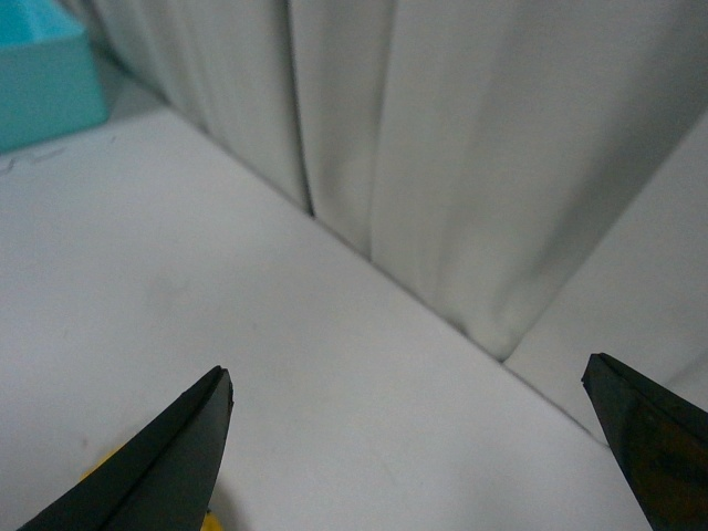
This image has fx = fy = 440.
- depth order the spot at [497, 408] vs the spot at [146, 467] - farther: spot at [497, 408]
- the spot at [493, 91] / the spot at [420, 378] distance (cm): 21
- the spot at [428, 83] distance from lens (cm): 21
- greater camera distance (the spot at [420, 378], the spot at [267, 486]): spot at [420, 378]
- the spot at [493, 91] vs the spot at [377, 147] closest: spot at [493, 91]
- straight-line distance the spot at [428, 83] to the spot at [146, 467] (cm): 20
